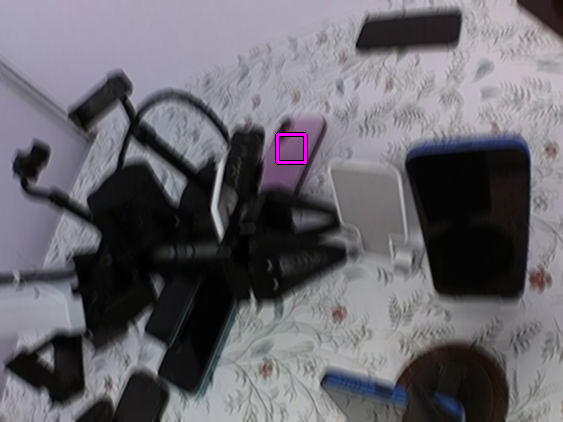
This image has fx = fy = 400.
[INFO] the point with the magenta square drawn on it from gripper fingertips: 16 inches.
